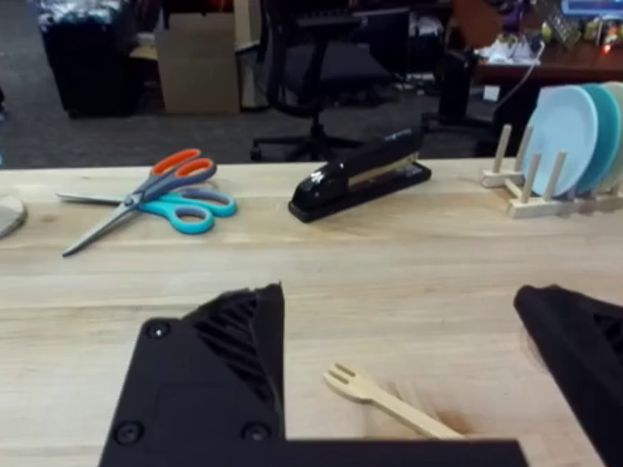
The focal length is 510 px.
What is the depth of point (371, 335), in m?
0.41
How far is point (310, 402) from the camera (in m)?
0.36
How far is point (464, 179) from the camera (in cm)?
61.4
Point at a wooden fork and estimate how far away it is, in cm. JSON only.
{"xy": [350, 383], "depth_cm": 36.9}
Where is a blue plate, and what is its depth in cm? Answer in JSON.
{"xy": [603, 99], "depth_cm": 50.4}
